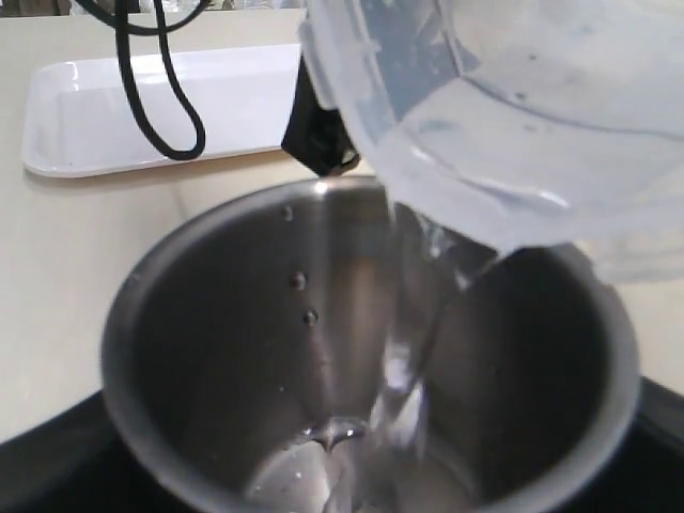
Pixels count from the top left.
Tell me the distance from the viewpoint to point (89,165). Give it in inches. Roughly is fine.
11 inches

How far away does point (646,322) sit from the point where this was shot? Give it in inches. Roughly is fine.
8 inches

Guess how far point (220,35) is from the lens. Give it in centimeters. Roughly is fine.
54 centimeters

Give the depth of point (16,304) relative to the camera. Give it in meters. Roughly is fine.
0.19 meters

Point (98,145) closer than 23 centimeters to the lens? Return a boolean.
False

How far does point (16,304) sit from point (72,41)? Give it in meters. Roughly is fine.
0.39 meters

